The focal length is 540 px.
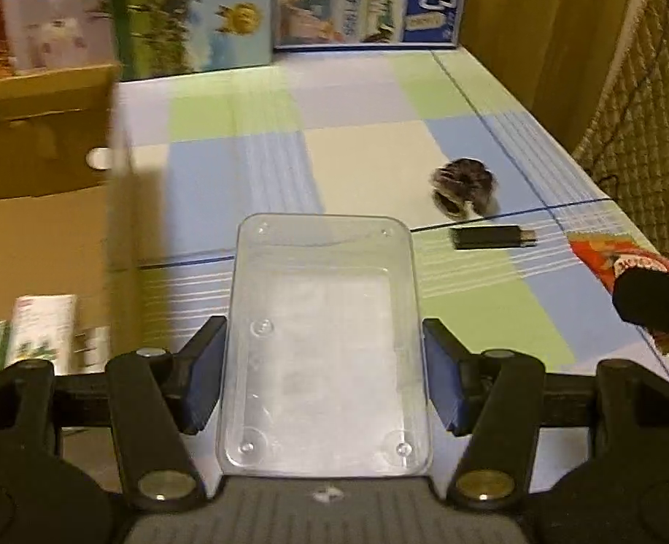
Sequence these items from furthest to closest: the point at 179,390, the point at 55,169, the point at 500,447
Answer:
1. the point at 55,169
2. the point at 179,390
3. the point at 500,447

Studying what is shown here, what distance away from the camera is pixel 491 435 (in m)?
0.077

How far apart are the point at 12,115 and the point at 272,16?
14.39 inches

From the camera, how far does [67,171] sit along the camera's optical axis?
1.540ft

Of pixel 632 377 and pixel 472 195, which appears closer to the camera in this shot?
pixel 632 377

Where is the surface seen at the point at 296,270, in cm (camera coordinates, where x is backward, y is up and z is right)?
(-15.3, 0.0, -1.1)

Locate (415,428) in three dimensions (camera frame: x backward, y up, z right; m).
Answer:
(-0.131, -0.039, 0.020)

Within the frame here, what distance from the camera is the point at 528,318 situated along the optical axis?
0.427 meters

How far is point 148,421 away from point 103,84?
417 millimetres

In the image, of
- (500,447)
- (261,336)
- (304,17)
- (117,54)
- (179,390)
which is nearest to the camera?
(500,447)

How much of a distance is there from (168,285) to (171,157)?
174mm

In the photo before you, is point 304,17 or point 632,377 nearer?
point 632,377

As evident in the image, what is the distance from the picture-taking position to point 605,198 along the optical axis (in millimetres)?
543

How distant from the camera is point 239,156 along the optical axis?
1.791ft

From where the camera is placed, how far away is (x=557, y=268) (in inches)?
18.40

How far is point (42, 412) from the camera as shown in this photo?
3.03 inches

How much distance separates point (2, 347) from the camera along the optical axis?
0.299 meters

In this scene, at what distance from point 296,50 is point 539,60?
1.732 feet

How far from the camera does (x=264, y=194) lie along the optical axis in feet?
1.673

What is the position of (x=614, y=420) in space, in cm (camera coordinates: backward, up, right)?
(-7.5, -2.4, 4.3)

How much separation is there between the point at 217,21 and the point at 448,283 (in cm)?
43.3

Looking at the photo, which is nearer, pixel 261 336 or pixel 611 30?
pixel 261 336

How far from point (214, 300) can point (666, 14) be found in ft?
2.982
